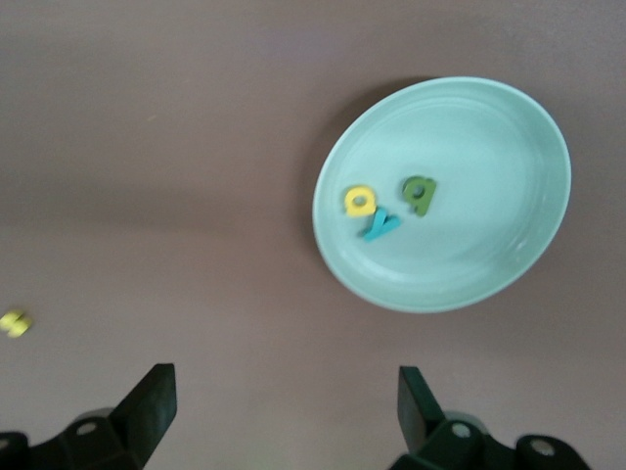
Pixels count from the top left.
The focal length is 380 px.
Which is farther away in this picture, pixel (392, 371) or pixel (213, 122)? -> pixel (392, 371)
Give me the direct distance from pixel (151, 407) to pixel (530, 191). -> 30.3 cm
camera to pixel (526, 207) distance pls -> 30.8 cm
Which of pixel (346, 356) and pixel (530, 191) is at the greater distance from the camera? -> pixel (346, 356)
I need the actual distance from pixel (392, 371) to pixel (213, 122), not the on-screen one. -> 31.5 cm
Taking depth into account, what's the distance between pixel (526, 207) and pixel (15, 253)? -> 45.3 cm
Depth of pixel (15, 253) from the viewer? -> 34.5 cm
What's the depth to pixel (151, 407)? -> 12.7 cm
